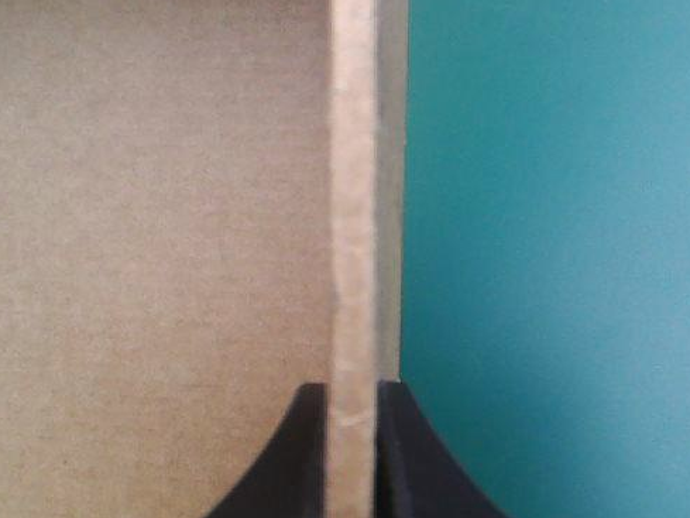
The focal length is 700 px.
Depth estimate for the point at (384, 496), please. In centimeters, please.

9.2 cm.

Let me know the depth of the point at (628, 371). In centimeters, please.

Close to 35.6 cm.

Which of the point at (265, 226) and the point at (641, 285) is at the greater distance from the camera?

The point at (641, 285) is deeper.

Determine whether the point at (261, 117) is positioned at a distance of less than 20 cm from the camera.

yes

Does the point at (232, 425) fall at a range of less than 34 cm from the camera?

yes

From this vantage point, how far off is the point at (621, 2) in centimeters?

Depth: 42.5 cm.

